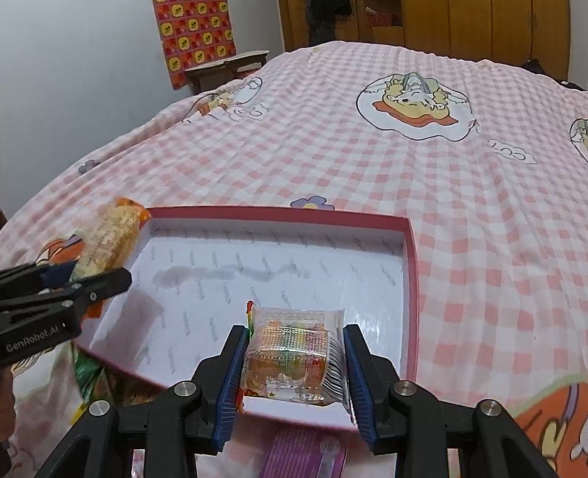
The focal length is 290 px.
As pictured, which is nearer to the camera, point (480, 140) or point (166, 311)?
point (166, 311)

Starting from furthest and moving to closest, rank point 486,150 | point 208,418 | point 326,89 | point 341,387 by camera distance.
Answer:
point 326,89, point 486,150, point 341,387, point 208,418

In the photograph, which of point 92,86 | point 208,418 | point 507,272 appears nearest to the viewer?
point 208,418

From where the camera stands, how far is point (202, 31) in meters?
1.89

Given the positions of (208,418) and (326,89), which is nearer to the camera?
(208,418)

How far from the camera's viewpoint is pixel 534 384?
0.13 meters

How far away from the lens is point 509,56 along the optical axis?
5.495 feet

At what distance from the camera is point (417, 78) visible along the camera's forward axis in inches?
25.20

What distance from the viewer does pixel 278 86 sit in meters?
0.70

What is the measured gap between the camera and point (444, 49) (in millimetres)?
1964

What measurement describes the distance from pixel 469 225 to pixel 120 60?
201.3 cm

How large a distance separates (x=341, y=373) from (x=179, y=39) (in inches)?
95.26

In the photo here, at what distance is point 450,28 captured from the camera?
1808mm

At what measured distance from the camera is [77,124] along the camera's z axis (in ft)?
4.12

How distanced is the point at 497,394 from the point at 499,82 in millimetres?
814

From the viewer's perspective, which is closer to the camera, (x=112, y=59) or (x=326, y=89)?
(x=326, y=89)

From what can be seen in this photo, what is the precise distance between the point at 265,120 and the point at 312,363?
55.0cm

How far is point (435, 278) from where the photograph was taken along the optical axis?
9.05 inches

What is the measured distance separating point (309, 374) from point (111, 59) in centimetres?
201.5

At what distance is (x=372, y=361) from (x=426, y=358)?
0.13 meters

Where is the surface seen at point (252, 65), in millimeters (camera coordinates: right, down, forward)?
(-337, -1430, 2099)

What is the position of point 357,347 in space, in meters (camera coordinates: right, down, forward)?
(0.021, 0.035, 0.090)

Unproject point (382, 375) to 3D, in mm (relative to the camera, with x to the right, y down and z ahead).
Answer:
(26, 39, 76)
